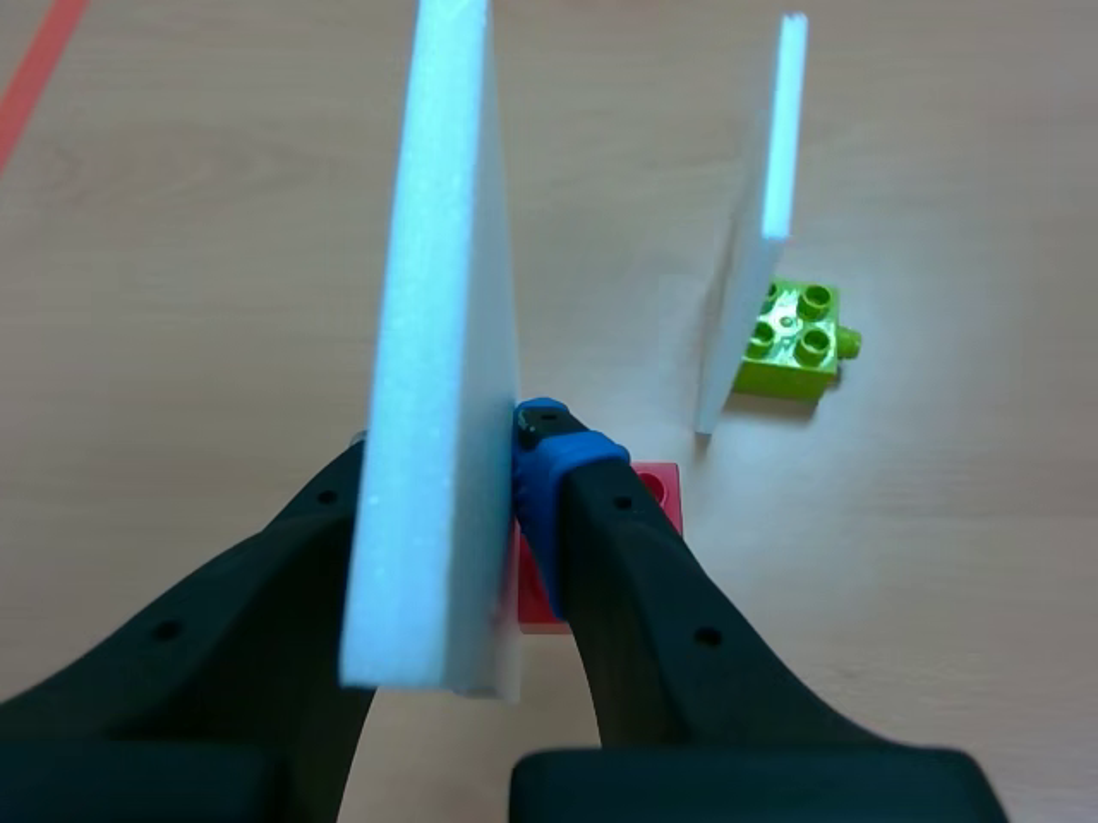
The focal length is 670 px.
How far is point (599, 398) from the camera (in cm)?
23.4
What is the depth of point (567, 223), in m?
0.268
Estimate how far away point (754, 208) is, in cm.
15.1
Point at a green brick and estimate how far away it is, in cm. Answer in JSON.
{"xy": [798, 343], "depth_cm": 20.6}
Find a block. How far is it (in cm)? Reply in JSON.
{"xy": [532, 599], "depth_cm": 12.7}
